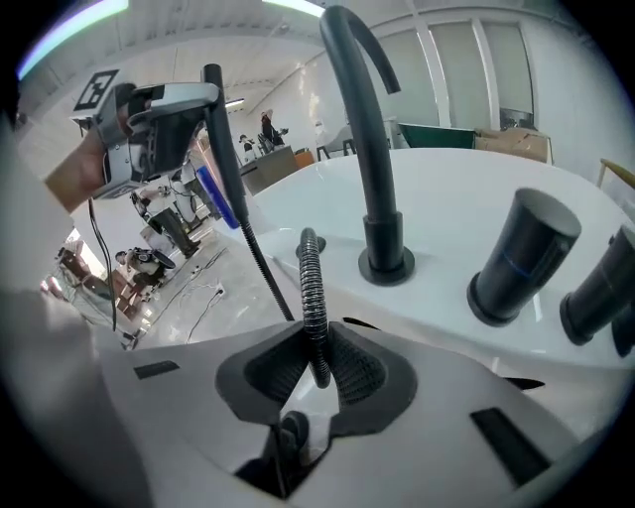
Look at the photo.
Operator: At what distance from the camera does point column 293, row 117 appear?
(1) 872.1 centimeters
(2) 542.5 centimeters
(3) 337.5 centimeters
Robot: 3
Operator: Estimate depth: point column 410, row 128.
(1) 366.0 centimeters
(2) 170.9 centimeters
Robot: 2
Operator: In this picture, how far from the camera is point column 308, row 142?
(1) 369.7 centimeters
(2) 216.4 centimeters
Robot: 1
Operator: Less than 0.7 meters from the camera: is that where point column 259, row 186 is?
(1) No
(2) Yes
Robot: 1
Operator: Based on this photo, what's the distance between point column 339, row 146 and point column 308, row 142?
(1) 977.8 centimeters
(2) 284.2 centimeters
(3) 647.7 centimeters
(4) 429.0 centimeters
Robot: 2
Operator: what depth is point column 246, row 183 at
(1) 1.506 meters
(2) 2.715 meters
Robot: 1
